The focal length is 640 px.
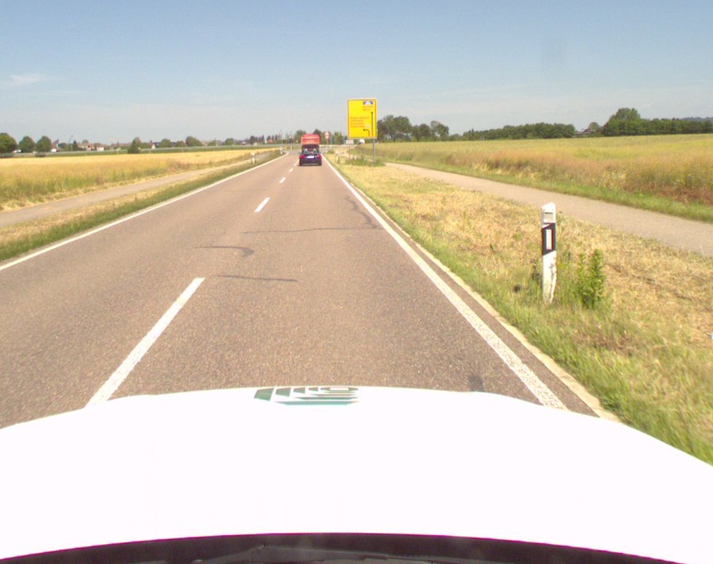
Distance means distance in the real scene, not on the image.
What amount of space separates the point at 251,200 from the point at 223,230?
6653 mm

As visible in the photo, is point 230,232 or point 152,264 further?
point 230,232

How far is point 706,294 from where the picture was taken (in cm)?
723

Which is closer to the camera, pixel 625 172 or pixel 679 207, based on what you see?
pixel 679 207

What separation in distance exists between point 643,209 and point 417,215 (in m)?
6.48

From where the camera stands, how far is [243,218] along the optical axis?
13.6 metres

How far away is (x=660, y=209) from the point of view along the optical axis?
53.8 ft

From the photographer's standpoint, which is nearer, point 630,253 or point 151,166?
point 630,253

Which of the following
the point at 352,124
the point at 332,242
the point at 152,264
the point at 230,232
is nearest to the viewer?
the point at 152,264

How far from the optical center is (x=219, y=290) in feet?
22.7

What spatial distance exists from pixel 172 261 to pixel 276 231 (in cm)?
311

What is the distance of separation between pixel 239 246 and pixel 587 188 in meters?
14.6

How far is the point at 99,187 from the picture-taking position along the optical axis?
2993 centimetres

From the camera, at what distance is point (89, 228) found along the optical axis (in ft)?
41.8

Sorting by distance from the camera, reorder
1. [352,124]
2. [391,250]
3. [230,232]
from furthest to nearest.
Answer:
1. [352,124]
2. [230,232]
3. [391,250]

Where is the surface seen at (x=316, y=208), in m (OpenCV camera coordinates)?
(-1.03, -1.78, 15.68)

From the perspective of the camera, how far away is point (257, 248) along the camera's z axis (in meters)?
9.68

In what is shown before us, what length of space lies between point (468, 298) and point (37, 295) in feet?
14.7

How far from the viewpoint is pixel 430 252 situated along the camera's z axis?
9373mm

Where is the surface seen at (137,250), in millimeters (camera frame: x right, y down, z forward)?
(-3389, -474, 9654)

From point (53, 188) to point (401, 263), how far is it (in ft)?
77.9

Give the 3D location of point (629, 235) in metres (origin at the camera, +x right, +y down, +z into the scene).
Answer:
(4.54, -0.84, 11.29)

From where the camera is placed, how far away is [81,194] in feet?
87.7
